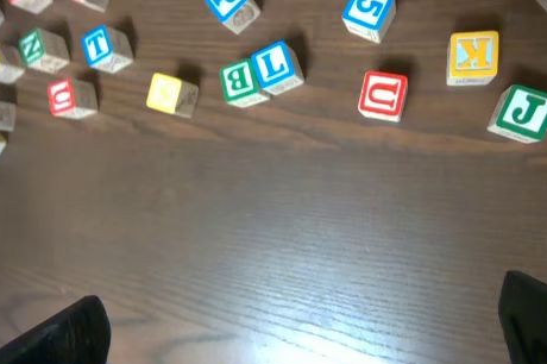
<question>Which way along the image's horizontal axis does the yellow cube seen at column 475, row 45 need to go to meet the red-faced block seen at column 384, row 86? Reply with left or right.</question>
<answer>Left.</answer>
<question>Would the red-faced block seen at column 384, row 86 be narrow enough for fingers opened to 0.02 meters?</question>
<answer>No.</answer>
